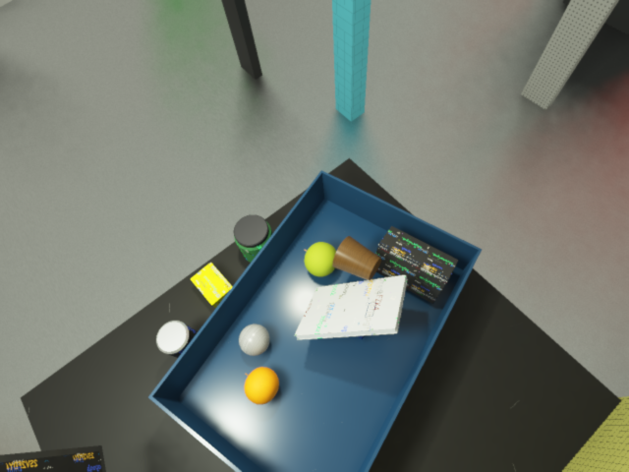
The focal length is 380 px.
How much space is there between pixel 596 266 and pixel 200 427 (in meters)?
1.749

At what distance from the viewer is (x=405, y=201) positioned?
6.178 feet

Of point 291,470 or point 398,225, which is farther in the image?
point 398,225

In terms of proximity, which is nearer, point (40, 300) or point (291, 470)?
point (291, 470)

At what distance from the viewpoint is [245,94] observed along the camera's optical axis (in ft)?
7.517

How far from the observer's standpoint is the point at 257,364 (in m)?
0.834

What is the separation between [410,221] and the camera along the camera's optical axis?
0.854 metres

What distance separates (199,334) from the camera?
2.476 ft

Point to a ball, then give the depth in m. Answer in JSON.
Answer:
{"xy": [254, 339], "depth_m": 0.794}

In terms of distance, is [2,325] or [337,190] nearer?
[337,190]

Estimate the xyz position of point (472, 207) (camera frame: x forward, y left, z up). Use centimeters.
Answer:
(183.8, -76.6, 13.6)

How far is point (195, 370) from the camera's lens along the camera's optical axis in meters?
0.821

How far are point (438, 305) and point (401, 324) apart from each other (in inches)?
3.87

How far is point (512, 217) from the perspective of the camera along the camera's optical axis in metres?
1.799

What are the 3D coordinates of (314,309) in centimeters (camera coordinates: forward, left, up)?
(80.2, 0.1, -15.5)

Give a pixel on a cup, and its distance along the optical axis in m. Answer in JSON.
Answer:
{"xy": [356, 259], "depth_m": 0.778}

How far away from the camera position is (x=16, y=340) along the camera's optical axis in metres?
1.715

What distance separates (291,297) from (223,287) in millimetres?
159

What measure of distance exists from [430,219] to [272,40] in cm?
161.2

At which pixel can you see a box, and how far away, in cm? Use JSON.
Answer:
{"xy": [415, 264], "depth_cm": 79.8}
